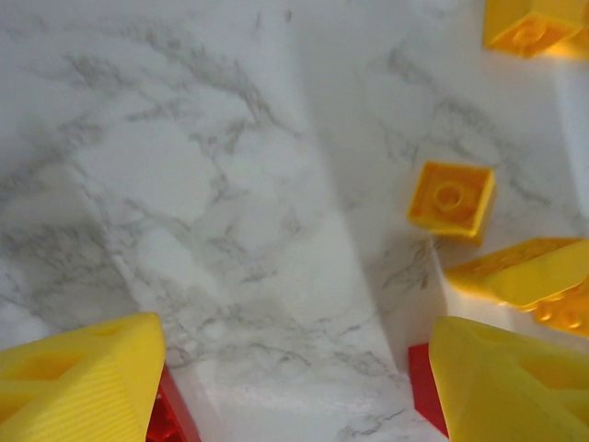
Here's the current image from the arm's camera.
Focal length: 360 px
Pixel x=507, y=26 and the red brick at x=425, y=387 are 18cm apart.
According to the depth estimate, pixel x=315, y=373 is 17cm from the camera.
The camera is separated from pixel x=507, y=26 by 18cm.
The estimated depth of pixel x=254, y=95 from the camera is 17cm.
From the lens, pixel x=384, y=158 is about 18cm away.
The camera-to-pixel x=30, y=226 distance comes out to 15cm.
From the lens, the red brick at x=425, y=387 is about 17cm away.
